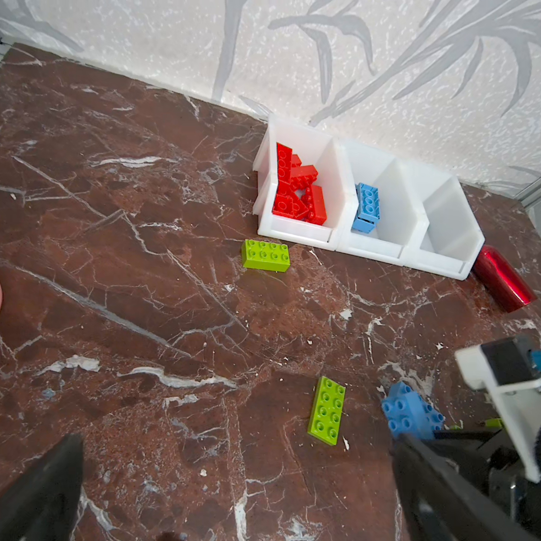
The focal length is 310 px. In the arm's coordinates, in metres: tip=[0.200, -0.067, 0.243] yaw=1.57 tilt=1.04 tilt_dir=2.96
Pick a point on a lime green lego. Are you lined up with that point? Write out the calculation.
Lime green lego: at (323, 425)
Going straight down, the gripper lands at: (157, 475)
Gap right in the image ≈ 0.173 m
Gap up in the image ≈ 0.043 m
Image right, in the arm's axes = (cos(yaw), sin(yaw)) = (cos(1.57), sin(1.57)) = (0.001, 1.000)
Image up, in the arm's axes = (-sin(yaw), cos(yaw)) = (-1.000, 0.001)
Move = gap right · image right + gap up · image up = 0.173 · (0.001, 1.000) + 0.043 · (-1.000, 0.001) = (-0.043, 0.173) m
Goal = tip + move = (0.200, -0.067) + (-0.043, 0.173) = (0.157, 0.106) m
Distance to move = √((-0.043)² + 0.173²) = 0.178 m
Lined up (within 0.02 m)? 0.178 ≥ 0.02, so no
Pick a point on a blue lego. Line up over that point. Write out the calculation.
Blue lego: at (413, 418)
Going straight down, the gripper lands at: (157, 475)
Gap right in the image ≈ 0.283 m
Gap up in the image ≈ 0.051 m
Image right, in the arm's axes = (cos(yaw), sin(yaw)) = (cos(1.57), sin(1.57)) = (0.001, 1.000)
Image up, in the arm's axes = (-sin(yaw), cos(yaw)) = (-1.000, 0.001)
Move = gap right · image right + gap up · image up = 0.283 · (0.001, 1.000) + 0.051 · (-1.000, 0.001) = (-0.051, 0.283) m
Goal = tip + move = (0.200, -0.067) + (-0.051, 0.283) = (0.149, 0.216) m
Distance to move = √((-0.051)² + 0.283²) = 0.288 m
Lined up before moving (within 0.02 m)? 0.288 ≥ 0.02, so no
